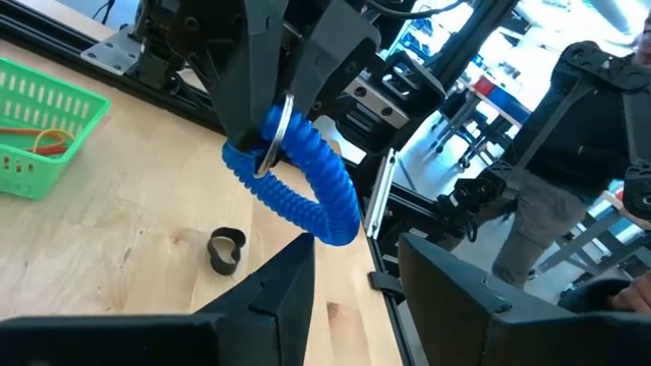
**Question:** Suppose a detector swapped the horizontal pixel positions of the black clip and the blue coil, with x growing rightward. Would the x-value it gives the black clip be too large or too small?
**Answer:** Too large.

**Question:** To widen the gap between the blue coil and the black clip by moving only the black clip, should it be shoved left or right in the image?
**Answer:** Left.

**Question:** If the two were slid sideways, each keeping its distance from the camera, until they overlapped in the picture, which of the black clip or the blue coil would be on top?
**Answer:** The blue coil.

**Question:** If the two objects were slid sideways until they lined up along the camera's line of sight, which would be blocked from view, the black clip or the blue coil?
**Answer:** The black clip.

